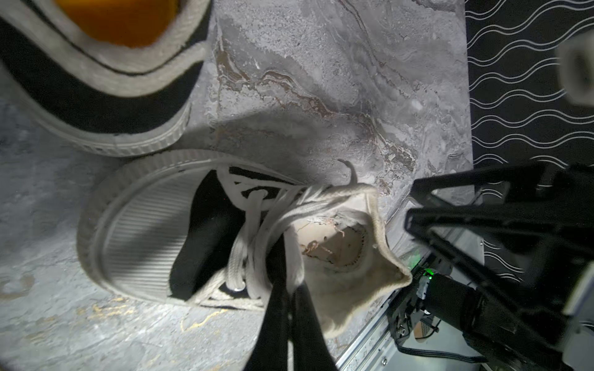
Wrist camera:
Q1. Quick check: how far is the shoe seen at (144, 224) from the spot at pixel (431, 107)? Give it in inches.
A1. 15.7 inches.

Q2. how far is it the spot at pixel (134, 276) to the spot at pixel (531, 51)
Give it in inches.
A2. 24.5 inches.

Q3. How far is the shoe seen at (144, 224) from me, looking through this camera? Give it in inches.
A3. 5.2 inches.

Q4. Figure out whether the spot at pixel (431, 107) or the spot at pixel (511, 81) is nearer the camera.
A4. The spot at pixel (431, 107).

